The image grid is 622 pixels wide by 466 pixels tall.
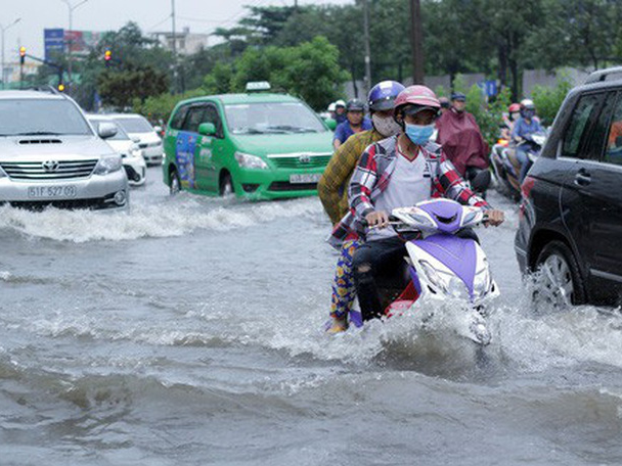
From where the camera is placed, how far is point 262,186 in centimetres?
1843

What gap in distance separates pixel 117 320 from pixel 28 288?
1.94m

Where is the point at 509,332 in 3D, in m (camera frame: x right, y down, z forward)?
(1.10, 0.55, 7.56)

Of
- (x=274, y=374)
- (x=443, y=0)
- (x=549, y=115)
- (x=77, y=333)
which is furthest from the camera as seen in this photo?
(x=443, y=0)

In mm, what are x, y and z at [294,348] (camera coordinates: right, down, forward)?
(-99, 678, 7990)

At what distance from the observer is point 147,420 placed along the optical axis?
6.33 meters

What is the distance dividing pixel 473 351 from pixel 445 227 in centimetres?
67

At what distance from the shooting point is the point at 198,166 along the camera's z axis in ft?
66.5

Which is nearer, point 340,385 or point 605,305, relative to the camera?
point 340,385

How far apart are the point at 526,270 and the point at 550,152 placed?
0.79 meters

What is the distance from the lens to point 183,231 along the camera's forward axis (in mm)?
15992

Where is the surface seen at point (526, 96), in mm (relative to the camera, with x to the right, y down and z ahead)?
(10494, -6656, 66482)

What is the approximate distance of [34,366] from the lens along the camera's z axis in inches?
290

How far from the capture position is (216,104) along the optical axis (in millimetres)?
19865

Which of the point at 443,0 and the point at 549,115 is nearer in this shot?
the point at 549,115

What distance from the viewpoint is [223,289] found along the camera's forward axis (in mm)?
11214

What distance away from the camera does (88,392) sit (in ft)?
22.3

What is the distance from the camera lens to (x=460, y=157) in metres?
16.9

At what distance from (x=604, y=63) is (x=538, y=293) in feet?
193

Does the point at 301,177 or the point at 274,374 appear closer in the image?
the point at 274,374

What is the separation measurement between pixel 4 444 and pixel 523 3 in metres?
68.1

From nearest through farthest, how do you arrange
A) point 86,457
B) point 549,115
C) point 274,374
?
point 86,457
point 274,374
point 549,115

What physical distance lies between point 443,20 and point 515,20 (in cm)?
637
